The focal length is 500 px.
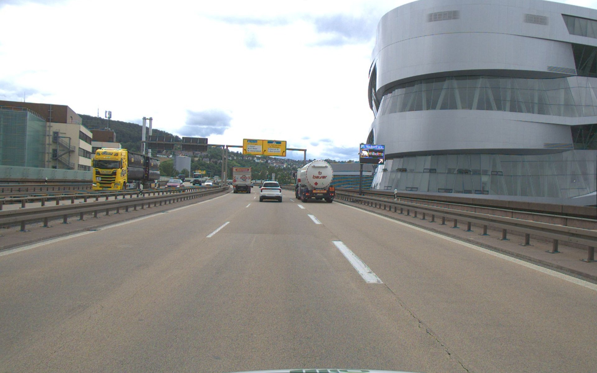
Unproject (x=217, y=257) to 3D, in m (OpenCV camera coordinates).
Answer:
(-1.77, 1.46, 10.33)

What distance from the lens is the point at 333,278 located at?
8.24 meters

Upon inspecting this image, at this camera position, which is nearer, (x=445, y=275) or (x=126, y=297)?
(x=126, y=297)

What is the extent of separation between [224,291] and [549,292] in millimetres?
4688

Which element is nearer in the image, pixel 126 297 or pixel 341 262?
pixel 126 297

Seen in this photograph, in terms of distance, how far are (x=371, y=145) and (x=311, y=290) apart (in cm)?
3524

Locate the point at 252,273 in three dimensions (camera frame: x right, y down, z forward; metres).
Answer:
(-0.87, 1.46, 8.57)

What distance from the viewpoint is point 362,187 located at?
42267mm

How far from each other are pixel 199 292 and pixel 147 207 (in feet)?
68.0

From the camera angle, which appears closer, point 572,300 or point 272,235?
point 572,300

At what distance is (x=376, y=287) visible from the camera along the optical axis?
7.59 meters

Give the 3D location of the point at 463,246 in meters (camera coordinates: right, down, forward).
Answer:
(4.08, 1.52, 12.80)

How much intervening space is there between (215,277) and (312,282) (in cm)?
162

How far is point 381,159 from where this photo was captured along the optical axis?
4186 centimetres

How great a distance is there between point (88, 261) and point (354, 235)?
318 inches

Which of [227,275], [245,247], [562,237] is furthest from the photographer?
[245,247]

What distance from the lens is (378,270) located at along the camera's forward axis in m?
9.05

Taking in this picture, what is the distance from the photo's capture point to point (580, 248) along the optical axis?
1182cm

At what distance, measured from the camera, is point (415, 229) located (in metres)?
17.4

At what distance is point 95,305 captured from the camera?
6.19m

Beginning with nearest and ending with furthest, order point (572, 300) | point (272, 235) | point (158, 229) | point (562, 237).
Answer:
1. point (572, 300)
2. point (562, 237)
3. point (272, 235)
4. point (158, 229)

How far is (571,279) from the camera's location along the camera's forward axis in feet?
27.5

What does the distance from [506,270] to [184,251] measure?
6.63m
